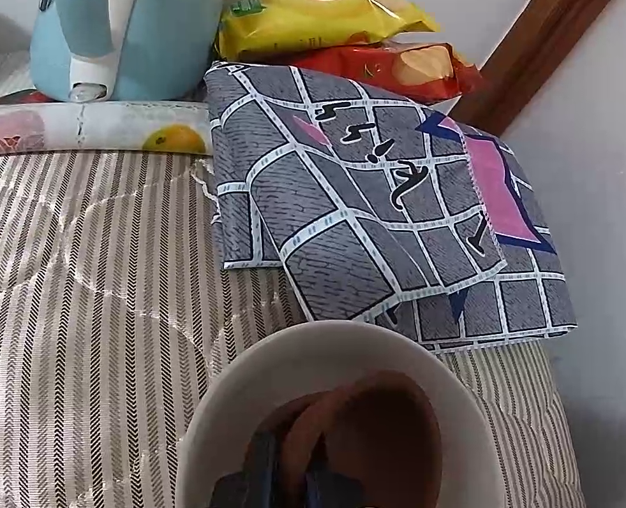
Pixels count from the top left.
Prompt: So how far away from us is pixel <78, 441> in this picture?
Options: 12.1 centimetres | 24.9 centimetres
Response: 12.1 centimetres

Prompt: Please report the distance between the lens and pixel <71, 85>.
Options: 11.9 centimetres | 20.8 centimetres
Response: 20.8 centimetres

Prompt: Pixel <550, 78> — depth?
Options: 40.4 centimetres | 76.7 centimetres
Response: 40.4 centimetres

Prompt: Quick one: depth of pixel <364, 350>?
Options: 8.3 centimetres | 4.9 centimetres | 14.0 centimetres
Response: 14.0 centimetres

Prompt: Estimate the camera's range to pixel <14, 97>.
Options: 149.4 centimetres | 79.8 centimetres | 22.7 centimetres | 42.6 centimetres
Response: 22.7 centimetres

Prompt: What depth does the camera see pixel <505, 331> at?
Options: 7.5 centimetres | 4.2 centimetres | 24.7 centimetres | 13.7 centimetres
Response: 24.7 centimetres

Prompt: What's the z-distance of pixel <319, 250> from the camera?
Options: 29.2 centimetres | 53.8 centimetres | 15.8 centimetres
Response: 15.8 centimetres

